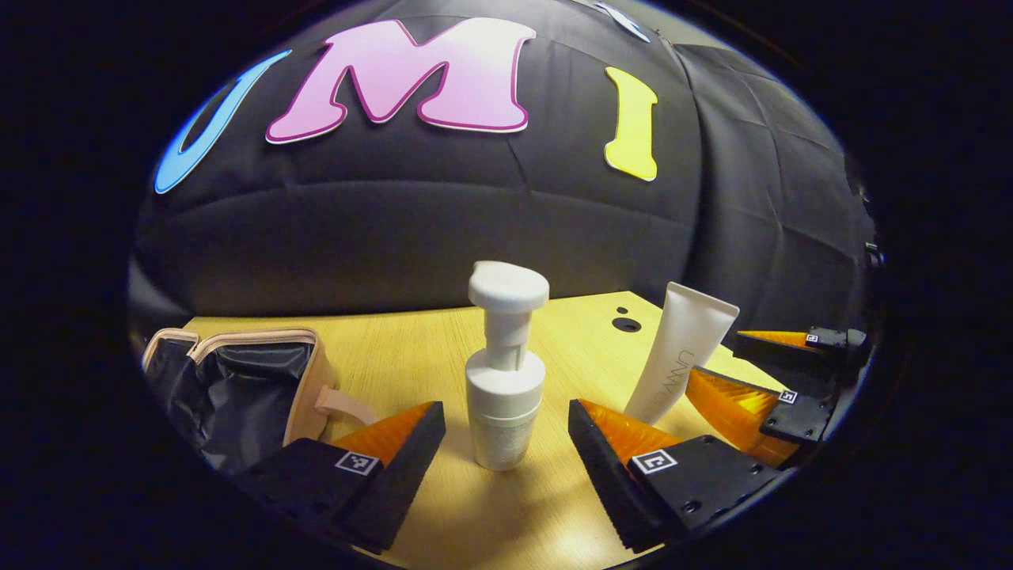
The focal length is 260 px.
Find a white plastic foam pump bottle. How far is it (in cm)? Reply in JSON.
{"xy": [504, 372], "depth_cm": 12.2}
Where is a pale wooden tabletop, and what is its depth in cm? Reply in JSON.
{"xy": [411, 348], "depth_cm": 34.4}
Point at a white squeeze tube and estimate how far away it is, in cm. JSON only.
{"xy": [681, 356], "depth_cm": 16.0}
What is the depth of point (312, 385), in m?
0.159
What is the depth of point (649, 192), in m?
0.453
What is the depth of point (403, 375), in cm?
29.0
